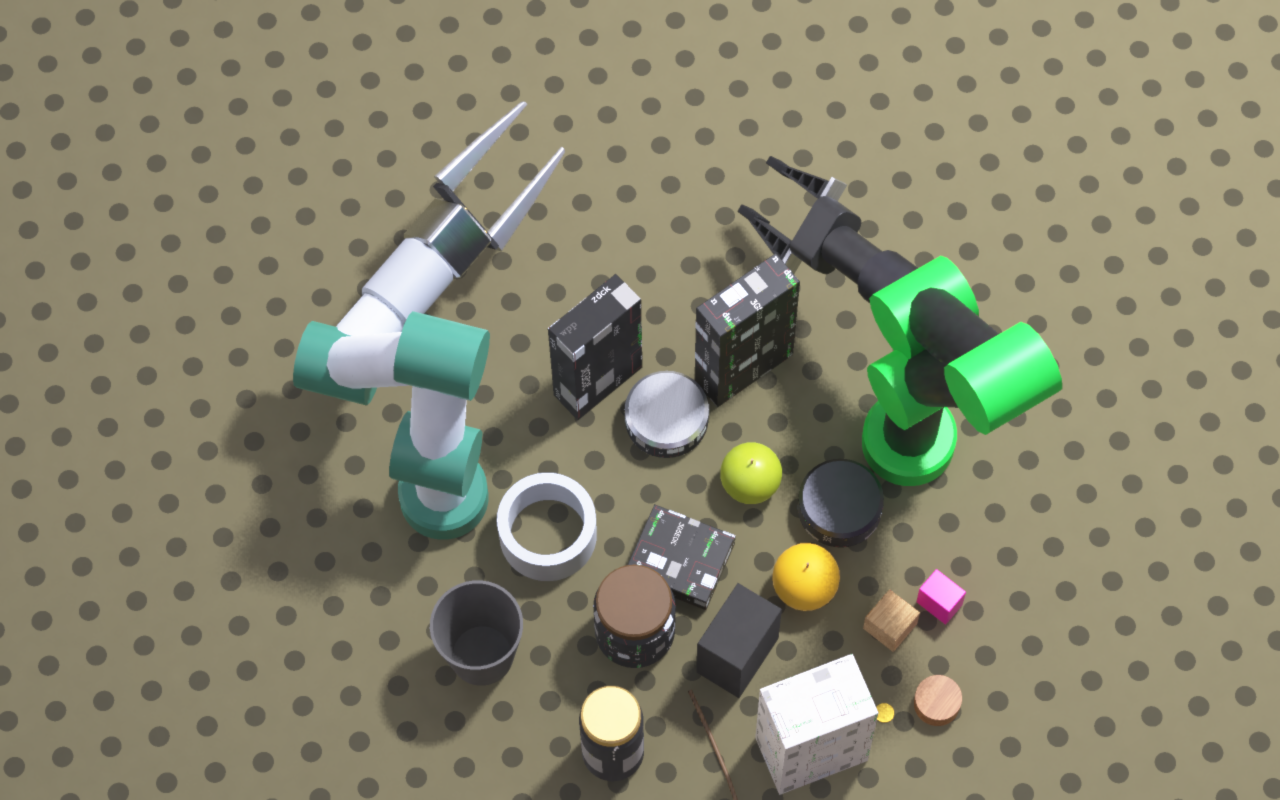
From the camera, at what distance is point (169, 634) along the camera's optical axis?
3.059 m

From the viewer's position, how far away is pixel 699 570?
3.052m

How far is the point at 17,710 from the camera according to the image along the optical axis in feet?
9.943

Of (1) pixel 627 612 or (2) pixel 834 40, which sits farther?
(2) pixel 834 40

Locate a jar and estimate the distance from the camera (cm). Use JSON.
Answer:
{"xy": [612, 733], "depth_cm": 287.8}

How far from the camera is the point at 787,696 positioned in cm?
285.8

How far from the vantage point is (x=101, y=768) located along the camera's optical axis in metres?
3.008

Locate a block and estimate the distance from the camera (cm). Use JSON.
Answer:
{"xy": [941, 596], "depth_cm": 302.4}

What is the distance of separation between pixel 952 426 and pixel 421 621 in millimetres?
567

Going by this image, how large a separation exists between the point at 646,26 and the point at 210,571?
75.7 centimetres

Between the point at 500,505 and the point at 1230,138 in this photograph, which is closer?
the point at 500,505

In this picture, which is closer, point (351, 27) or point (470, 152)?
point (470, 152)

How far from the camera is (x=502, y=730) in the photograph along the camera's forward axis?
3.019m

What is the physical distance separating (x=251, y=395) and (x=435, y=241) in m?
0.266

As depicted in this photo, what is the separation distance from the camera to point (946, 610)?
118.87 inches

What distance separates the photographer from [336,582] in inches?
121.18

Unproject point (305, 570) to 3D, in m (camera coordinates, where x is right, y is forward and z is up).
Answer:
(-0.335, 3.083, -0.171)

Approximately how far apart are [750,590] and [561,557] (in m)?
0.197

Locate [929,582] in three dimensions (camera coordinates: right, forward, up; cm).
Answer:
(28.5, 302.9, -18.0)
